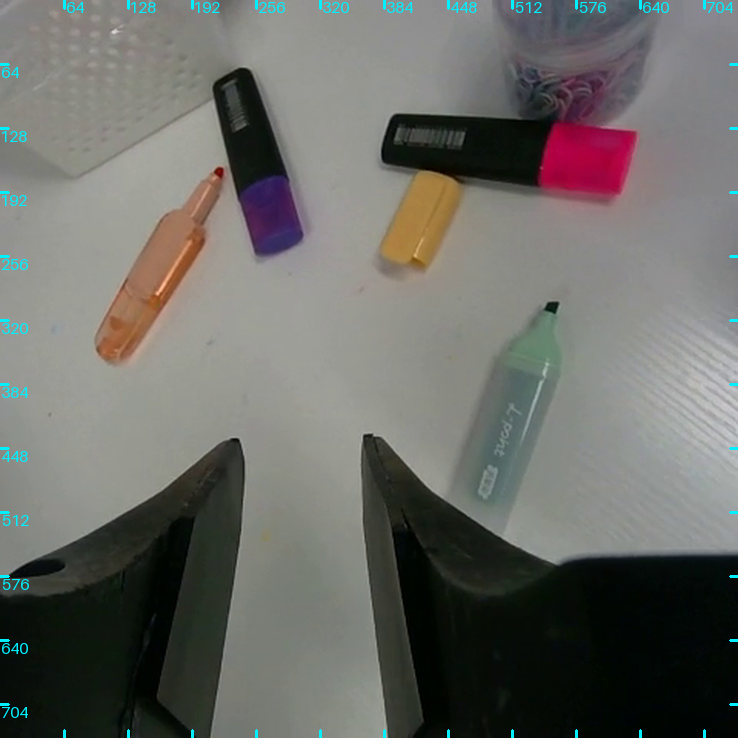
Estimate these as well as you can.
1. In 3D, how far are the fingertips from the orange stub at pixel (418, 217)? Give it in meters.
0.148 m.
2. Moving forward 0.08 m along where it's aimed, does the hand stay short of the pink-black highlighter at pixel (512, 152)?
Yes.
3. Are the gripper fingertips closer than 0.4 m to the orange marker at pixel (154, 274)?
Yes.
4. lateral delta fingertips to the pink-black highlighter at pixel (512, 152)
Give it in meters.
Right by 0.084 m.
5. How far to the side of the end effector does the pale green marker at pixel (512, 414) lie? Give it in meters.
Right by 0.079 m.
